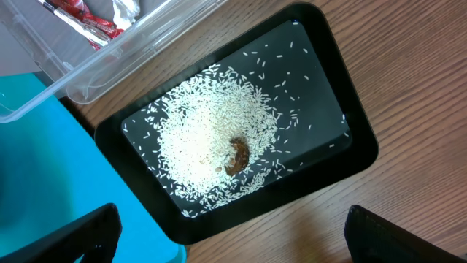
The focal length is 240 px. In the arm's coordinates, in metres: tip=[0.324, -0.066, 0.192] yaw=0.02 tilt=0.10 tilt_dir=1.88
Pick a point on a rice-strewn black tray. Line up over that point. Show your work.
Rice-strewn black tray: at (330, 149)
Spot straight below the gripper: (237, 106)
Gap right in the picture: about 0.116 m
Gap up in the picture: about -0.052 m
Picture right, in the arm's axes = (cos(yaw), sin(yaw)) = (cos(0.02), sin(0.02)) = (1.000, 0.020)
Picture up, in the arm's axes = (-sin(yaw), cos(yaw)) = (-0.020, 1.000)
Move = gap right * picture right + gap up * picture up = 0.116 * (1.000, 0.020) + (-0.052) * (-0.020, 1.000) = (0.117, -0.050) m
Goal = tip + move = (0.324, -0.066) + (0.117, -0.050) = (0.441, -0.116) m
Length of the move = sqrt(0.117^2 + (-0.050)^2) = 0.127 m
Lined up to begin with (within 0.02 m)? 0.127 >= 0.02, so no
